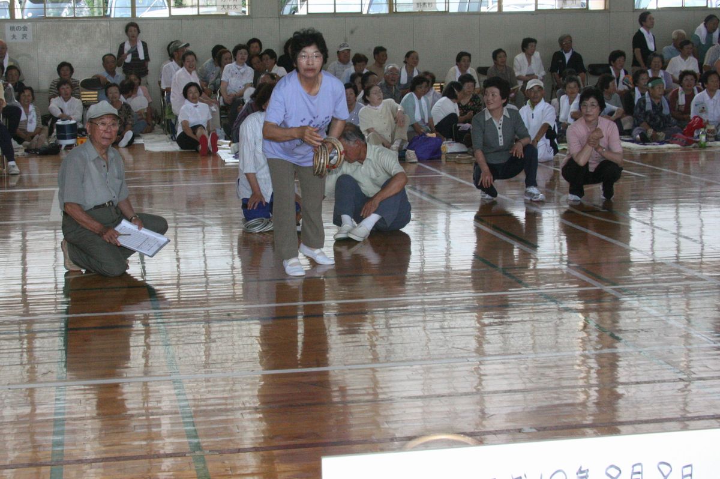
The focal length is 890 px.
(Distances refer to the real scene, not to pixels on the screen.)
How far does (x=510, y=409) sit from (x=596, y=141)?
4318mm

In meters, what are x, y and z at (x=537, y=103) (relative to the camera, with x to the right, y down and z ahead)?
(1.89, -1.45, 9.41)

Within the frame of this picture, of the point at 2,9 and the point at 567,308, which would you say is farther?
the point at 2,9

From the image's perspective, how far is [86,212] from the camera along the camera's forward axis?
4.72 meters

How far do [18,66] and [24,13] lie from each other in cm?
83

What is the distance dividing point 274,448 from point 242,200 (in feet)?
12.4

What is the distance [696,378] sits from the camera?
119 inches

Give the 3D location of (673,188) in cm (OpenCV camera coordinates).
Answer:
(263, -43, 743)

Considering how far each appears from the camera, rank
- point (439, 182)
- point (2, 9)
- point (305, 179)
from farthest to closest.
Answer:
point (2, 9) → point (439, 182) → point (305, 179)

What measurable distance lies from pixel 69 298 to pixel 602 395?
2648 mm

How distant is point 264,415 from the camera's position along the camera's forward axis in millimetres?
2789

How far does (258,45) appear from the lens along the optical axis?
1316cm

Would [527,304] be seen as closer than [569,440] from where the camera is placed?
No

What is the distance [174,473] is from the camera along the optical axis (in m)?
2.40

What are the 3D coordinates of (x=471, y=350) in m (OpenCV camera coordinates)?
(0.43, 0.43, 3.39)

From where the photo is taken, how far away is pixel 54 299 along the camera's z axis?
14.0ft

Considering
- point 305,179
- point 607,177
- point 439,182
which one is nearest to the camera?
point 305,179

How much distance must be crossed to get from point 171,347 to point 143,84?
10.9 meters

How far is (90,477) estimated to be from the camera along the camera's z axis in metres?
2.37

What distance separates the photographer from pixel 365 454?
4.83 feet

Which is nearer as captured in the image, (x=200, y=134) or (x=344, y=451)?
(x=344, y=451)

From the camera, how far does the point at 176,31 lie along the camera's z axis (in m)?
13.8

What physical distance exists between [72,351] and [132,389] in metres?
0.55
